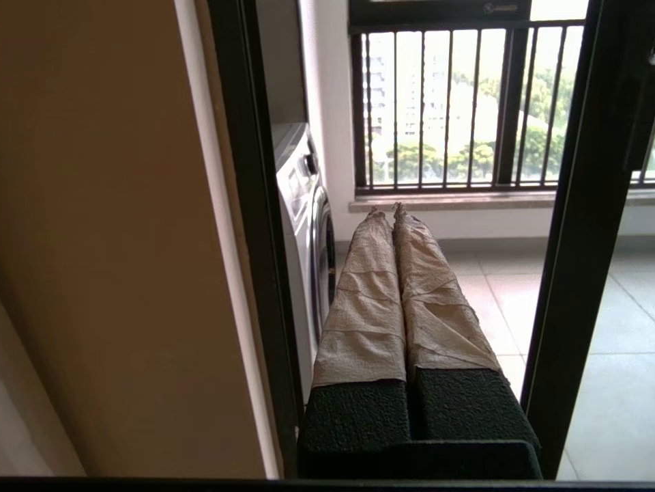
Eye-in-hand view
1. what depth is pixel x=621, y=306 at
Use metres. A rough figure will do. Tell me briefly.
The distance between the lens and pixel x=621, y=306 is 2.02 metres.
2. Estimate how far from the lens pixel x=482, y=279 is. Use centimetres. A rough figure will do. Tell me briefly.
The z-distance from the camera to pixel x=482, y=279 is 236 centimetres.
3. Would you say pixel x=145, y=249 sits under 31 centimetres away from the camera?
no
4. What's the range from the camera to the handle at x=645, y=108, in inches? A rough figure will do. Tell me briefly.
The depth of the handle at x=645, y=108 is 20 inches.
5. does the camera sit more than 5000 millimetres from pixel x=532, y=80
no
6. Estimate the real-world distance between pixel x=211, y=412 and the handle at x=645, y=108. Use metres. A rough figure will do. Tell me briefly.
The vector from pixel x=211, y=412 to the handle at x=645, y=108 has a length of 0.72 metres.
